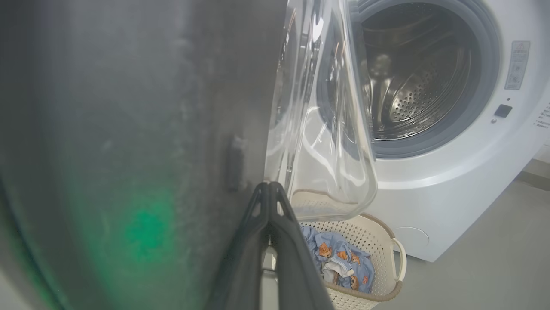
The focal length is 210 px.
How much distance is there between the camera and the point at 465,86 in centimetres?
38.3

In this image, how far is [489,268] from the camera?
0.60 meters

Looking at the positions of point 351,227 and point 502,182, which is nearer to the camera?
point 502,182

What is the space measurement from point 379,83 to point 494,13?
348 mm

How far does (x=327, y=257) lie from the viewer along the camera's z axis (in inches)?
20.87

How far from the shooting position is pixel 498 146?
0.39 metres

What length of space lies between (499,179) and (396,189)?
0.19m

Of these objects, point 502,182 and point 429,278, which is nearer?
point 502,182

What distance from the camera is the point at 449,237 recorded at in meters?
0.52

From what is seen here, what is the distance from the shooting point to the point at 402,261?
1.447 ft

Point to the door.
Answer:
(128, 128)

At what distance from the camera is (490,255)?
25.04 inches

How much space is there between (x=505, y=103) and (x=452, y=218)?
27.7 cm

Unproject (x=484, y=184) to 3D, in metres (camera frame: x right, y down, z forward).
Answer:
(0.443, 0.070, 0.431)

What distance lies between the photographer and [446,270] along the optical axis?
58.4 cm

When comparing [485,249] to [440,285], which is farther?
[485,249]

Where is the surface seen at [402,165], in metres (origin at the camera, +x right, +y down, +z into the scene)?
(0.298, 0.034, 0.490)

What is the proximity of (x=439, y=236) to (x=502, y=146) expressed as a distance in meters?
0.27
